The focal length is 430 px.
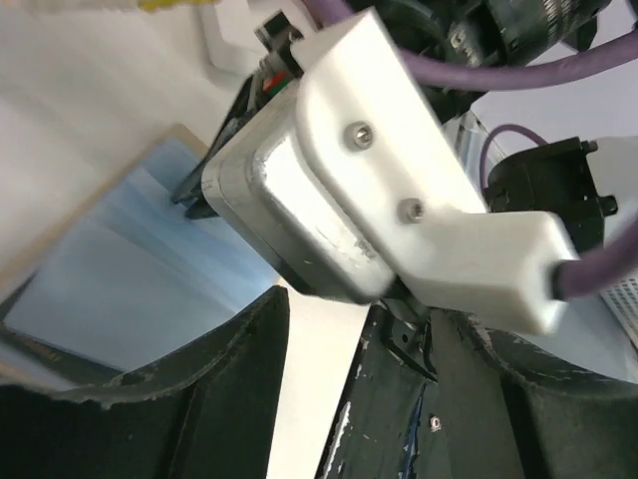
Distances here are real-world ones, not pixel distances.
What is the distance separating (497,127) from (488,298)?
0.574 metres

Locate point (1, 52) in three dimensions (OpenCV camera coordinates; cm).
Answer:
(-14.6, -8.7, 21.6)

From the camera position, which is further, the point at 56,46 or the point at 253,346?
the point at 56,46

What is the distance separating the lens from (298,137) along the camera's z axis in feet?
0.245

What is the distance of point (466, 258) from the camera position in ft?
0.266

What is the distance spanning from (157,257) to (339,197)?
0.168 meters

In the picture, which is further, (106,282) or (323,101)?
(106,282)

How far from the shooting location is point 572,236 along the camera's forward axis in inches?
9.96

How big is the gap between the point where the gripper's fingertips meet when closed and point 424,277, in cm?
6.7

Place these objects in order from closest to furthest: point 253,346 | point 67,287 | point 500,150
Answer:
point 253,346
point 67,287
point 500,150

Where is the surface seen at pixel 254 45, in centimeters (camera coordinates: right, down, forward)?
(-4.4, -13.5, 30.6)

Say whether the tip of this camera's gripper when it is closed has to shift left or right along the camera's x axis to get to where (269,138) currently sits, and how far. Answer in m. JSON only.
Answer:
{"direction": "left", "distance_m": 0.023}

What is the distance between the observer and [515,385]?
64mm

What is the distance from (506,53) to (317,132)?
0.111 meters

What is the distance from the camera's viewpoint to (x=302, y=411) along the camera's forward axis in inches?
9.73

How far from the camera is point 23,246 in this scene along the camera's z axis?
193mm

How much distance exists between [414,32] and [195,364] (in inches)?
4.84

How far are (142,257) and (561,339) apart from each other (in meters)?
0.500

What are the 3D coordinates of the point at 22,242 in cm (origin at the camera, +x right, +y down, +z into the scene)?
(-12.3, 0.1, 19.3)

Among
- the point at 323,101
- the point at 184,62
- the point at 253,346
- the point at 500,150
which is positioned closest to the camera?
the point at 323,101

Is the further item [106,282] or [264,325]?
[106,282]

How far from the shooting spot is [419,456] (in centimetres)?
28.5

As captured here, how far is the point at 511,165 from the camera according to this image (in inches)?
11.42

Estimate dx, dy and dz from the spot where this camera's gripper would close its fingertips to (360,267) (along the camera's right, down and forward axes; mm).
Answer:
(-6, -13, -64)

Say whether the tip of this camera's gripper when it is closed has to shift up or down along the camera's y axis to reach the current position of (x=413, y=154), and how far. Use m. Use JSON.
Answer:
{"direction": "up", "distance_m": 0.036}

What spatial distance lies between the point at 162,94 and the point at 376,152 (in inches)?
8.77

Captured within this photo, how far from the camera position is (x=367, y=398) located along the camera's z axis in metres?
0.279
